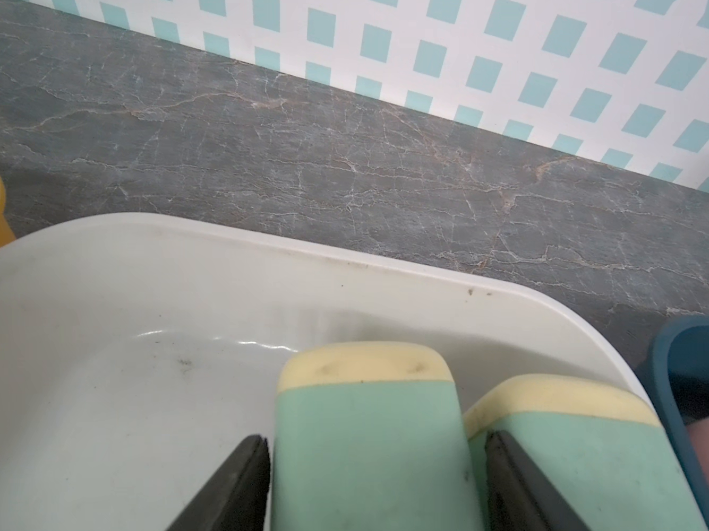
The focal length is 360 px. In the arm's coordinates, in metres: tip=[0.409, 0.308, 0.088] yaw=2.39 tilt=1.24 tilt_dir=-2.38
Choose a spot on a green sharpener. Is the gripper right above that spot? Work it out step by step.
Green sharpener: pixel (366, 498)
Going straight down, the gripper lands at: (377, 463)
Gap right in the image ≈ -0.004 m
Gap up in the image ≈ -0.009 m
Image right, in the arm's axes = (cos(yaw), sin(yaw)) = (cos(2.39), sin(2.39)) = (-0.731, 0.683)
Image up, in the arm's axes = (-sin(yaw), cos(yaw)) = (-0.683, -0.731)
Move = gap right × image right + gap up × image up = -0.004 × (-0.731, 0.683) + (-0.009) × (-0.683, -0.731) = (0.009, 0.004) m
New position = tip + move = (0.409, 0.308) + (0.009, 0.004) = (0.418, 0.312) m
Length of the move = √(0.009² + 0.004²) = 0.010 m
Lined up (within 0.02 m)? 0.010 < 0.02, so yes
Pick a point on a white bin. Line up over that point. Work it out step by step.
White bin: pixel (148, 261)
Going straight down, the gripper lands at: (377, 463)
Gap right in the image ≈ -0.095 m
Gap up in the image ≈ 0.074 m
Image right, in the arm's axes = (cos(yaw), sin(yaw)) = (cos(2.39), sin(2.39)) = (-0.731, 0.683)
Image up, in the arm's axes = (-sin(yaw), cos(yaw)) = (-0.683, -0.731)
Move = gap right × image right + gap up × image up = -0.095 × (-0.731, 0.683) + 0.074 × (-0.683, -0.731) = (0.019, -0.119) m
New position = tip + move = (0.409, 0.308) + (0.019, -0.119) = (0.428, 0.189) m
Length of the move = √(0.019² + (-0.119)²) = 0.121 m
Lined up to begin with (within 0.02 m)? 0.121 ≥ 0.02, so no
